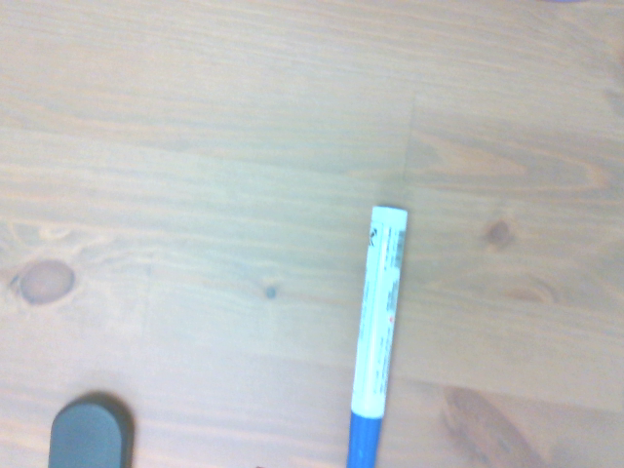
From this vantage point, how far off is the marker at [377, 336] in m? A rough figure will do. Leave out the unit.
0.27

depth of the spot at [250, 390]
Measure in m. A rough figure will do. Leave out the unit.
0.29

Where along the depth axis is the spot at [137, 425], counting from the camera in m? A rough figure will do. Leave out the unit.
0.29

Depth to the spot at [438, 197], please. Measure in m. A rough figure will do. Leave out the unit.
0.28

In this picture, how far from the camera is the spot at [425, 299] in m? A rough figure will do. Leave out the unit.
0.29

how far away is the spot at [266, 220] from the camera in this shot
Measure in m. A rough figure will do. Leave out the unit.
0.29

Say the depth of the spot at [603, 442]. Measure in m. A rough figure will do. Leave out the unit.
0.28

